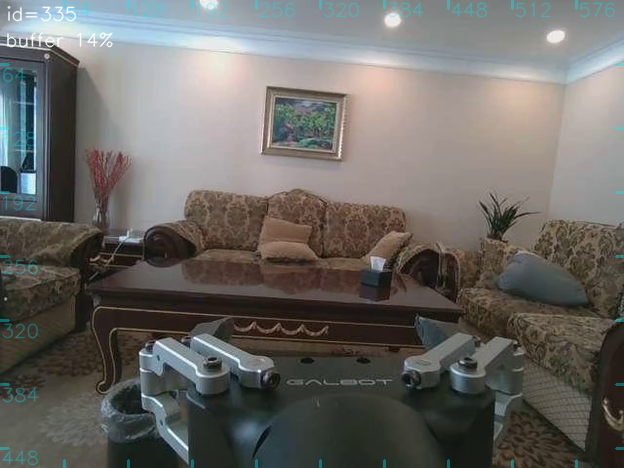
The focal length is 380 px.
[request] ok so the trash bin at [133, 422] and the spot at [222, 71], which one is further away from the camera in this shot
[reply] the spot at [222, 71]
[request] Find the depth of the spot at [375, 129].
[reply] about 3.82 m
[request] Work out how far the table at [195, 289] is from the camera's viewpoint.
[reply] about 1.75 m
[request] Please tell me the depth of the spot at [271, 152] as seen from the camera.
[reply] about 3.79 m
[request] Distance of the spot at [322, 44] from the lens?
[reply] about 3.72 m
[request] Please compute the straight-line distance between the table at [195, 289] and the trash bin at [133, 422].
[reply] about 0.69 m
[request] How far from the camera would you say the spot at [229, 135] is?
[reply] about 3.76 m
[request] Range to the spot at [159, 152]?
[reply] about 3.75 m
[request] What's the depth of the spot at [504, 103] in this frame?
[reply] about 3.85 m
